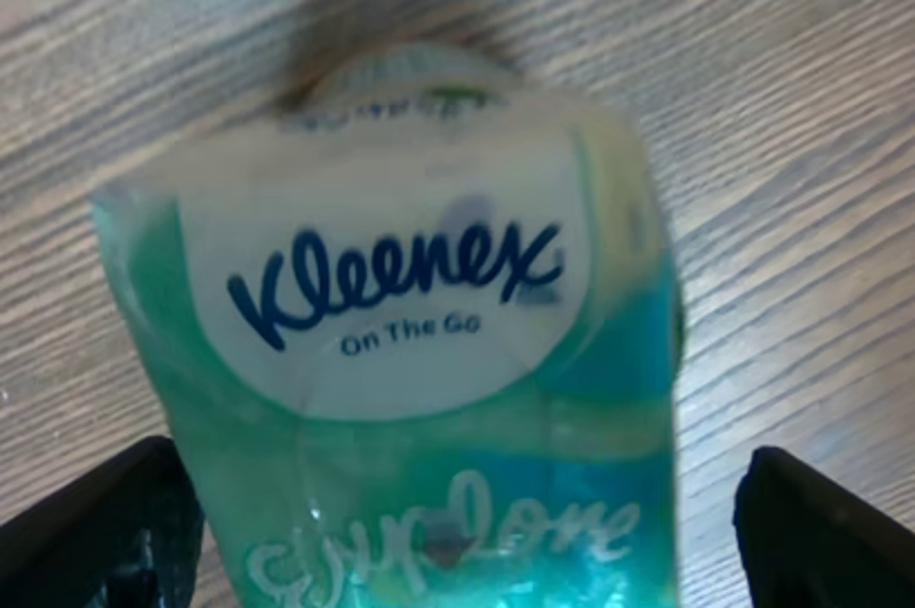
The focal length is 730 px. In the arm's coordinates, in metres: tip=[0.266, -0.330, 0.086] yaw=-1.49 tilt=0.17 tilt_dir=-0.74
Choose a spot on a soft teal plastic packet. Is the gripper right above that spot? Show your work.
Soft teal plastic packet: pixel (388, 262)
Going straight down, the gripper lands at: (456, 480)
Offset right in the picture ≈ -0.008 m
Offset up in the picture ≈ 0.038 m
Picture right, in the arm's axes = (cos(yaw), sin(yaw)) = (cos(-1.49), sin(-1.49)) = (0.081, -0.997)
Picture up, in the arm's axes = (-sin(yaw), cos(yaw)) = (0.997, 0.081)
Move = offset right × picture right + offset up × picture up = -0.008 × (0.081, -0.997) + 0.038 × (0.997, 0.081) = (0.037, 0.011) m
Goal = tip + move = (0.266, -0.330) + (0.037, 0.011) = (0.303, -0.319) m
Length of the move = √(0.037² + 0.011²) = 0.039 m
Lined up (within 0.02 m)? 0.039 ≥ 0.02, so no
